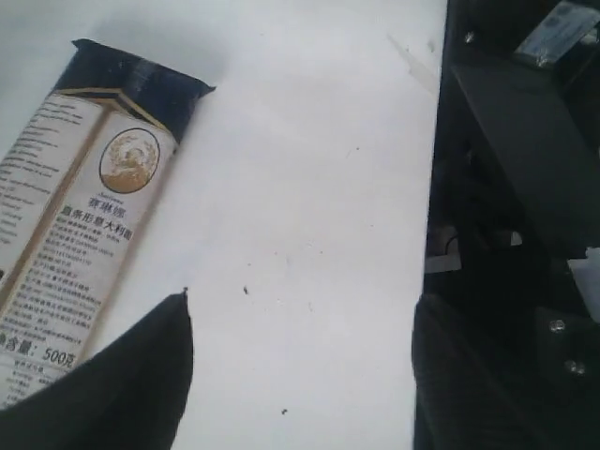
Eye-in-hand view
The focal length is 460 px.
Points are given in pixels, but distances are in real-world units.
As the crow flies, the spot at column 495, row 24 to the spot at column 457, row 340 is 39.2 cm.
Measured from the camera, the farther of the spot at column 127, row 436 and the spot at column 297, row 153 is the spot at column 297, row 153.
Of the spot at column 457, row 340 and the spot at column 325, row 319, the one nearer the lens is the spot at column 457, row 340.
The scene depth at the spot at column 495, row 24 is 40.7 cm.
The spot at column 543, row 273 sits 32.6 cm from the camera.
